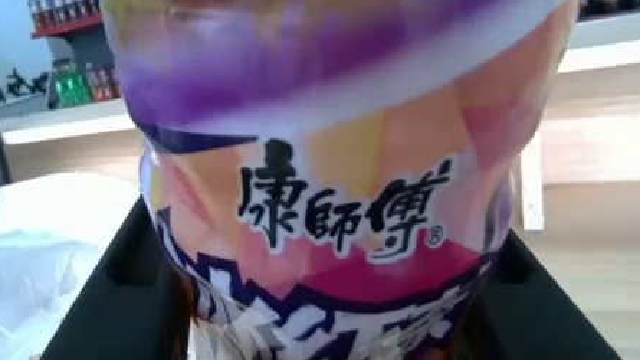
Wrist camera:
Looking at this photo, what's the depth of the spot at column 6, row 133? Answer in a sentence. The distance between the lens and the spot at column 6, row 133 is 26.5 in.
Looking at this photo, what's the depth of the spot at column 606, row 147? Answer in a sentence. The distance between the lens and the spot at column 606, row 147 is 21.4 in.
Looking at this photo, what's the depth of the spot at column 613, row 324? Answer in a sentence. The distance between the lens and the spot at column 613, row 324 is 14.8 in.
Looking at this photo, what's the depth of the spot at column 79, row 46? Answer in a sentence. The distance between the lens and the spot at column 79, row 46 is 84.9 in.
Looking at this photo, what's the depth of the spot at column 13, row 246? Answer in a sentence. The distance between the lens and the spot at column 13, row 246 is 19.8 in.
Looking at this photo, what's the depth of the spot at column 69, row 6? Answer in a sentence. The distance between the lens and the spot at column 69, row 6 is 80.2 in.
